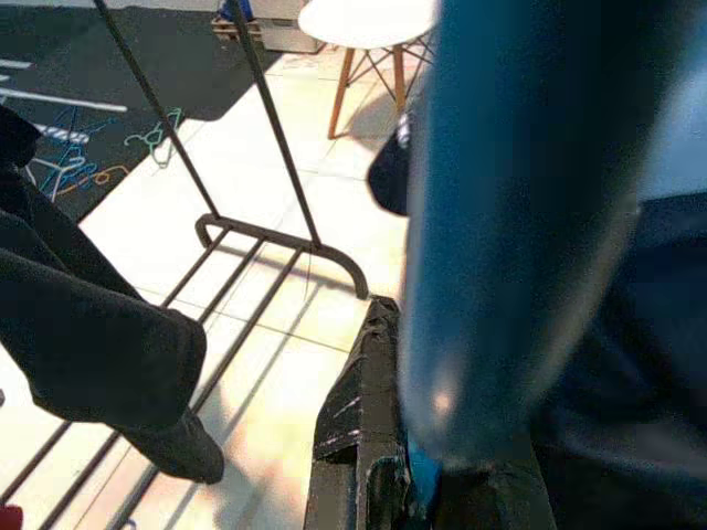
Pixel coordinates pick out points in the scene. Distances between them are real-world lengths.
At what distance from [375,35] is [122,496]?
3.302ft

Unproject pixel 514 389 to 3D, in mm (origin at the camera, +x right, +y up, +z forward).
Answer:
(22, -17, 61)

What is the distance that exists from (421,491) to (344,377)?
28mm

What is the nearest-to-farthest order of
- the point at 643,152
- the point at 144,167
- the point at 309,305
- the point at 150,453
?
the point at 643,152 → the point at 150,453 → the point at 309,305 → the point at 144,167

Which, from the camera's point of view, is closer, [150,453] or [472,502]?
[472,502]

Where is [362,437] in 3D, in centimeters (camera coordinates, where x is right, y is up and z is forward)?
(0.1, -2.5, 6.4)

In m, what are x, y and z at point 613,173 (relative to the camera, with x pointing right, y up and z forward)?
(0.032, 0.011, 0.055)

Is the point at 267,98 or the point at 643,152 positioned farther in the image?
the point at 267,98

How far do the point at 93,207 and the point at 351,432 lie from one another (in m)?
1.45

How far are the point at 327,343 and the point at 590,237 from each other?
867 mm

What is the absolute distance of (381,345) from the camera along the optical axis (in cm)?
8.6

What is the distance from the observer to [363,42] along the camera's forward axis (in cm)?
93.7

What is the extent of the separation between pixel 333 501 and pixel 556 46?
2.63 inches

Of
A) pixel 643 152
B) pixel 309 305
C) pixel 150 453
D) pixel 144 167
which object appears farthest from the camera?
pixel 144 167

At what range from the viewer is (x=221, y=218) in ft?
3.36

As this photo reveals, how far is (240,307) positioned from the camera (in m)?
1.00

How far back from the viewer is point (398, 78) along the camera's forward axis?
1103 mm

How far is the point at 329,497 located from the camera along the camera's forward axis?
66mm

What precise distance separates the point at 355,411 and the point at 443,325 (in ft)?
0.07

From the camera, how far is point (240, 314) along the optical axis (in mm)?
990

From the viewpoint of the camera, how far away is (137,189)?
1319 millimetres

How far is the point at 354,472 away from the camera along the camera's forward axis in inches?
2.64

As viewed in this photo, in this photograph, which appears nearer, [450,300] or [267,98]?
[450,300]
